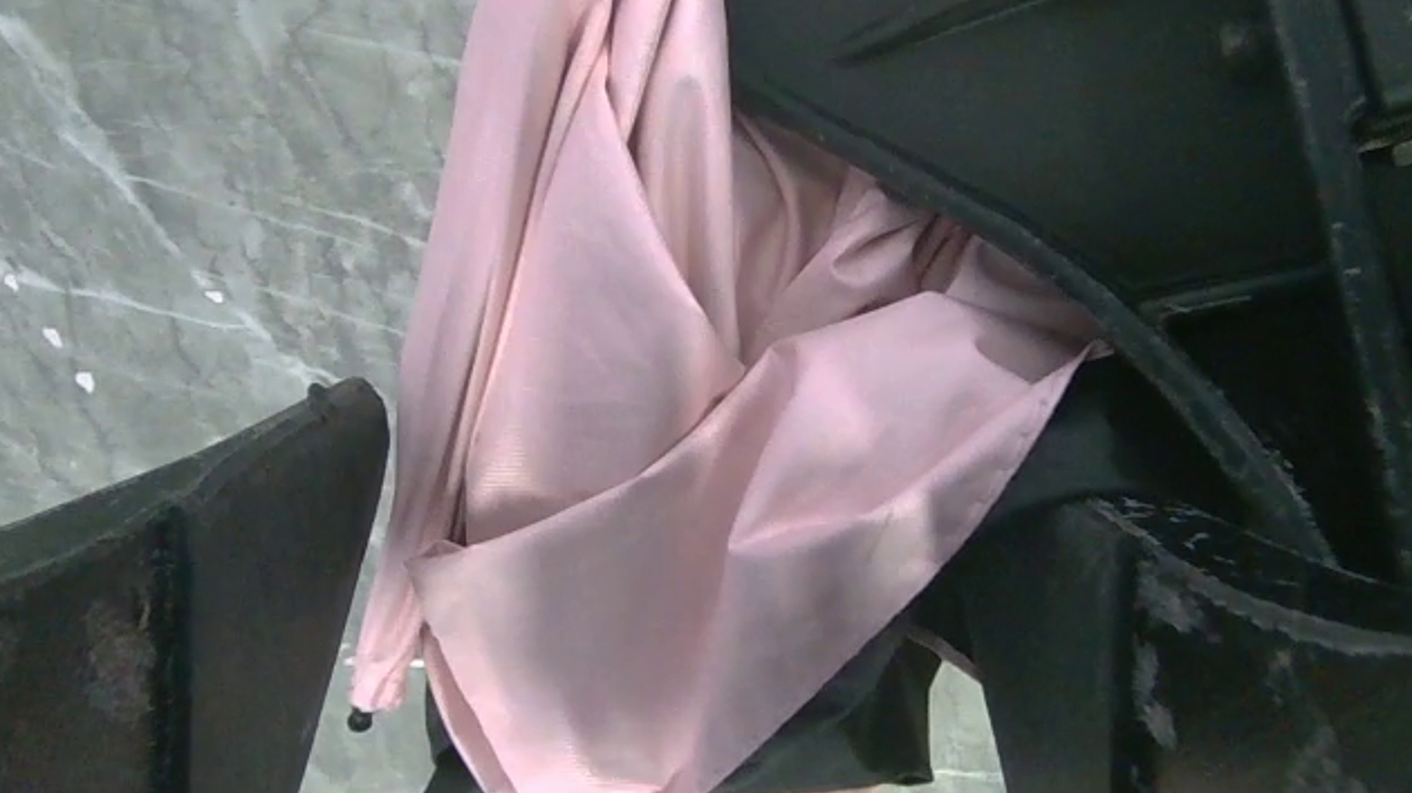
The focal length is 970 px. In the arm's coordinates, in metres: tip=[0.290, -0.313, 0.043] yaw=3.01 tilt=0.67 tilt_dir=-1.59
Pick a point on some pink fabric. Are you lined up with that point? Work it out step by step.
Pink fabric: at (738, 368)
Going straight down, the gripper lands at: (659, 408)
Gap right in the picture ≈ 0.013 m
Gap up in the picture ≈ 0.014 m
Picture right, in the arm's axes = (cos(yaw), sin(yaw)) = (cos(3.01), sin(3.01)) = (-0.991, 0.131)
Picture up, in the arm's axes = (-sin(yaw), cos(yaw)) = (-0.131, -0.991)
Move = gap right * picture right + gap up * picture up = 0.013 * (-0.991, 0.131) + 0.014 * (-0.131, -0.991) = (-0.015, -0.012) m
New position = tip + move = (0.290, -0.313) + (-0.015, -0.012) = (0.275, -0.325) m
Distance to move = sqrt((-0.015)^2 + (-0.012)^2) = 0.019 m
Lined up (within 0.02 m)? 0.019 < 0.02, so yes
